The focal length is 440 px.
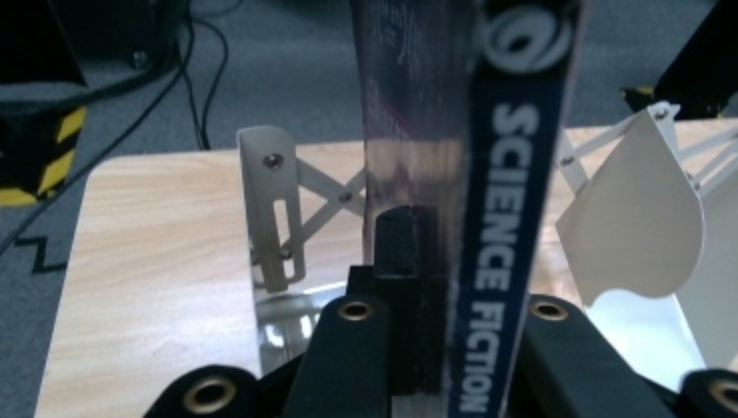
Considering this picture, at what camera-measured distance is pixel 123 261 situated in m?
0.333

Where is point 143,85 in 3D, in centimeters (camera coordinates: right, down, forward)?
(-66.9, -36.7, 131.3)

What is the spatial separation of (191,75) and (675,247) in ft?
4.597

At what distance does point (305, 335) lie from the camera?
31.1cm

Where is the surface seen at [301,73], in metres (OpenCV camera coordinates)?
(-0.215, -0.433, 1.402)

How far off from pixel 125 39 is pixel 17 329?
844mm

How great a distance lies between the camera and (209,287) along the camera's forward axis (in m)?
0.327

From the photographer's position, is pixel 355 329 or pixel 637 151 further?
pixel 637 151

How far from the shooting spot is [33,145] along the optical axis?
1.139 metres

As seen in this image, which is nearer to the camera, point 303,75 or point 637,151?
point 637,151

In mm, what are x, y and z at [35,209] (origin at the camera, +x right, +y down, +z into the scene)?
(-788, 0, 1046)

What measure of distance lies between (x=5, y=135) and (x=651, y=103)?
1.874m

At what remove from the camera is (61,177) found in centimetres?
109.8

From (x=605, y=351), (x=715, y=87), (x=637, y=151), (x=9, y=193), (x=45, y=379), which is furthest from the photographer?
(x=715, y=87)

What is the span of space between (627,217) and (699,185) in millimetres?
105

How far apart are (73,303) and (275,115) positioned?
40.72 inches

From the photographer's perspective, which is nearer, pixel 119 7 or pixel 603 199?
pixel 603 199

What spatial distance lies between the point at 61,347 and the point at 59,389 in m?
0.028

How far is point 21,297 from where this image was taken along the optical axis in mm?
925

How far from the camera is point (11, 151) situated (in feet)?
3.669

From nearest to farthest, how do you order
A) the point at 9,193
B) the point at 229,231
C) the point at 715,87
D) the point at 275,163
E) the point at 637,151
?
1. the point at 275,163
2. the point at 637,151
3. the point at 229,231
4. the point at 9,193
5. the point at 715,87

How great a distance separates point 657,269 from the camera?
0.804ft

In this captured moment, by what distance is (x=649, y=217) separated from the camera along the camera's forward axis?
0.250 m
